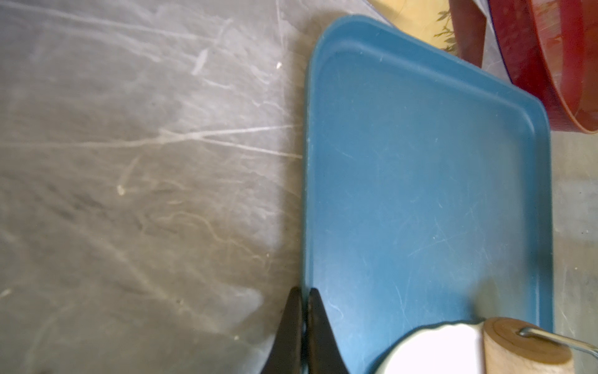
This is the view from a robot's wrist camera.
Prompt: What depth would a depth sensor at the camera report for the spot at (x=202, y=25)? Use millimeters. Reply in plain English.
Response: The depth of the spot at (x=202, y=25) is 84 millimetres.

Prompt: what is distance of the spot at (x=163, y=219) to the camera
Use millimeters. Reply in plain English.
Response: The spot at (x=163, y=219) sits 77 millimetres from the camera.

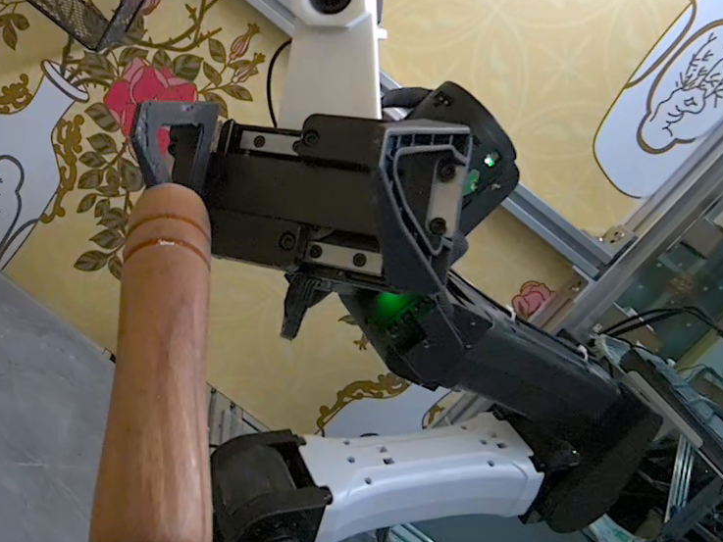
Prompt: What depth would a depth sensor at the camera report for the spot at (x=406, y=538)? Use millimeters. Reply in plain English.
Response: The depth of the spot at (x=406, y=538) is 905 millimetres.

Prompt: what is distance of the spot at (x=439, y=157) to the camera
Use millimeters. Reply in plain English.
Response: The spot at (x=439, y=157) sits 273 millimetres from the camera.

